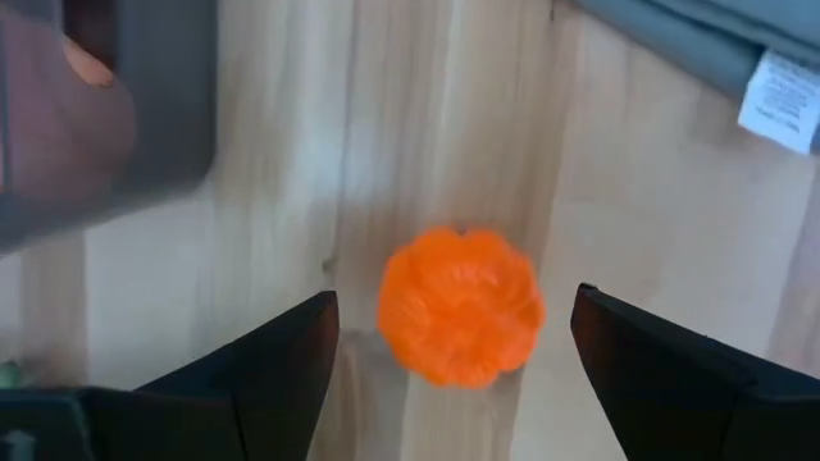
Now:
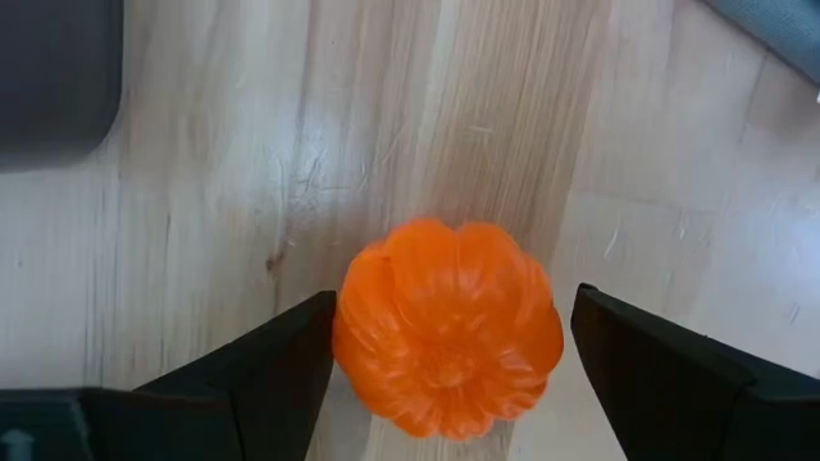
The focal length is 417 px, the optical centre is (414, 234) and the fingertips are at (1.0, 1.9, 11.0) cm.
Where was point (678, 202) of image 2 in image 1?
[643, 206]
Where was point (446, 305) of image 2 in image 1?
[457, 289]
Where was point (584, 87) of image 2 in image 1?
[561, 120]
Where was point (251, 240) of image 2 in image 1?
[311, 248]
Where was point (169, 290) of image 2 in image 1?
[252, 288]
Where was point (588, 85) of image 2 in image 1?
[564, 118]
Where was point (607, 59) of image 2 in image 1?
[578, 97]
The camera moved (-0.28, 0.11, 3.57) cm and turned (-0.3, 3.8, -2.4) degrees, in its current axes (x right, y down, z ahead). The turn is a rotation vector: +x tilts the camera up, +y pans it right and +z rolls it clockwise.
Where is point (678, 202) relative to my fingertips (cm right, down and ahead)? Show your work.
In image 1: (643, 206)
Lens distortion: small
Without the rotation = (643, 206) rotated by (0.3, -3.8, 2.4) degrees = (609, 214)
Shift in x = 609 - 678 = -69 px
Pixels from centre = 609 - 414 = 195 px
Depth = (focal length * move right - pixels from centre * move ahead) / shift = (417 * (-0.28) - 195 * 3.57) / (-69) = (-116.76 - 696.15) / (-69) = -812.91 / (-69) = 11.8 cm
Right of the camera = (x - centre x) * depth / focal length = (678 - 414) * 11.8 / 417 = 7.5 cm
Down from the camera = (y - centre y) * depth / focal length = (202 - 234) * 11.8 / 417 = -0.9 cm
Offset = (right, down, depth) - fingertips = (7.5, -0.9, 11.8) - (1.0, 1.9, 11.0) = (6.5, -2.8, 0.8) cm
Between the fingers? no
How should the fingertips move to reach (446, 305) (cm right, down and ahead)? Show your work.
In image 1: (457, 289)
Lens distortion: small
Without the rotation = (457, 289) rotated by (0.3, -3.8, 2.4) degrees = (427, 288)
Shift in x = 427 - 446 = -19 px
Pixels from centre = 427 - 414 = 13 px
Depth = (focal length * move right - pixels from centre * move ahead) / shift = (417 * (-0.28) - 13 * 3.57) / (-19) = (-116.76 - 46.41) / (-19) = -163.17 / (-19) = 8.6 cm
Right of the camera = (x - centre x) * depth / focal length = (446 - 414) * 8.6 / 417 = 0.7 cm
Down from the camera = (y - centre y) * depth / focal length = (305 - 234) * 8.6 / 417 = 1.5 cm
Offset = (right, down, depth) - fingertips = (0.7, 1.5, 8.6) - (1.0, 1.9, 11.0) = (-0.3, -0.4, -2.4) cm
Between the fingers? maybe
